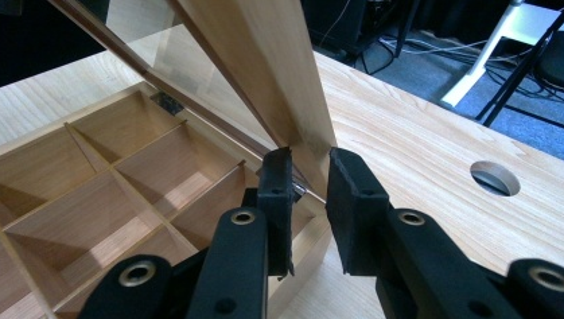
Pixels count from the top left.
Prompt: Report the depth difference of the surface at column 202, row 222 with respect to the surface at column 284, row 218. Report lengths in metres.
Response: 0.140m

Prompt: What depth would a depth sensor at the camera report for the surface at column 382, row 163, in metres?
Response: 0.328m

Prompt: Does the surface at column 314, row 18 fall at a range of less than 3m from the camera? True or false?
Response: true

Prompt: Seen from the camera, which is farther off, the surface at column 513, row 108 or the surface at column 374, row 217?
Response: the surface at column 513, row 108

